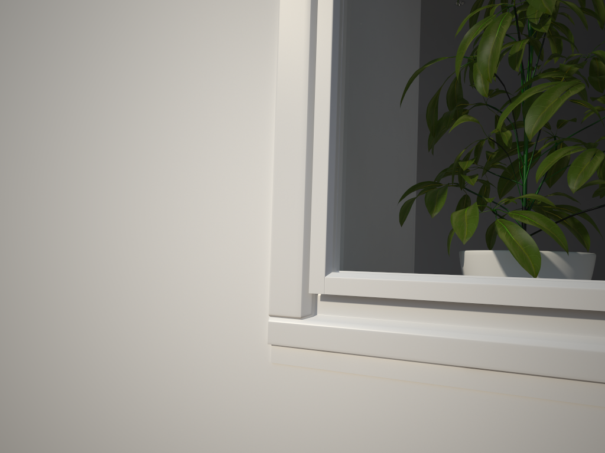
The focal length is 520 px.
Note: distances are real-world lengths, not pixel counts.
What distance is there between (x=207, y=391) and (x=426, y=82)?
14.9 feet

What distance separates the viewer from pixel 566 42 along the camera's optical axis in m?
3.76

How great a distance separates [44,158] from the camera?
2.55ft

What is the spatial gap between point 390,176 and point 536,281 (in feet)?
2.05

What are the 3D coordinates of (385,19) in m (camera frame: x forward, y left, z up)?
(1.02, -0.16, 0.44)

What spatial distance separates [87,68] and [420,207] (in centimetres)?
511

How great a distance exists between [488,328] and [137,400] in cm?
44

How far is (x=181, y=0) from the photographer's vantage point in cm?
67

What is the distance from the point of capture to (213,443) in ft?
2.03

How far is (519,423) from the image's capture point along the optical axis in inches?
18.4

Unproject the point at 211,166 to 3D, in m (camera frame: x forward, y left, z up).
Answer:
(0.64, 0.11, 0.10)

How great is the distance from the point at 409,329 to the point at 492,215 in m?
5.10

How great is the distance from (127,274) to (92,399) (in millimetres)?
181

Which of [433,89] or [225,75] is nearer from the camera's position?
[225,75]

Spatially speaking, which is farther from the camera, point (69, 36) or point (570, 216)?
point (69, 36)

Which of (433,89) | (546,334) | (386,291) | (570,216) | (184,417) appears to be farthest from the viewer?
(433,89)

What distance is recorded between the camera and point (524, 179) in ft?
2.14

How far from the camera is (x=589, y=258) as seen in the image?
1.93 feet

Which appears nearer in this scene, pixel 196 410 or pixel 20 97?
pixel 196 410

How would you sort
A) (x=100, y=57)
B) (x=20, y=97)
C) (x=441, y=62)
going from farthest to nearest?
1. (x=441, y=62)
2. (x=20, y=97)
3. (x=100, y=57)

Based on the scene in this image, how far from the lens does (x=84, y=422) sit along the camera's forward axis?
0.72 metres

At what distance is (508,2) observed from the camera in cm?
323

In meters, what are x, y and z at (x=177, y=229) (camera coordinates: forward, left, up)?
(0.66, 0.16, 0.02)
